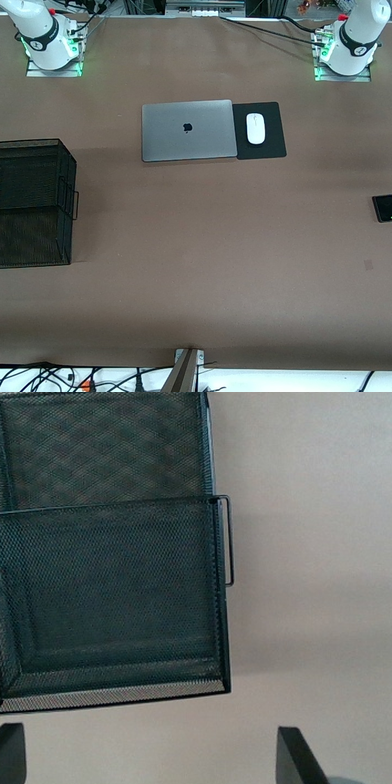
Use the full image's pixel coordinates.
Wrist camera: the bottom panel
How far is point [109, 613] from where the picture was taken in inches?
Approx. 22.0 inches
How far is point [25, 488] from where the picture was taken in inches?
Approx. 20.6 inches
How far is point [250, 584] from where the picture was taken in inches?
Approx. 22.6 inches
